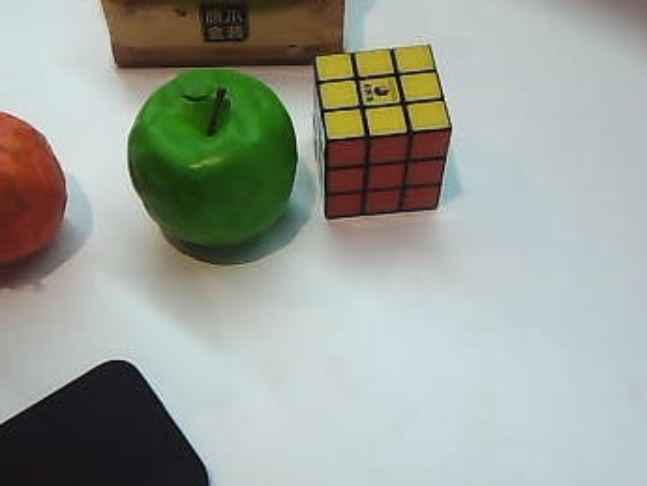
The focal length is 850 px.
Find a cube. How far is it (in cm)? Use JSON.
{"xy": [381, 126], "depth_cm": 38.7}
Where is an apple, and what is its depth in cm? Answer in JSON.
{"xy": [214, 136], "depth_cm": 38.0}
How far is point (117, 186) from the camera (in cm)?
45.5
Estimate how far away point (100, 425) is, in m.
0.371
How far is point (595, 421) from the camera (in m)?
0.363
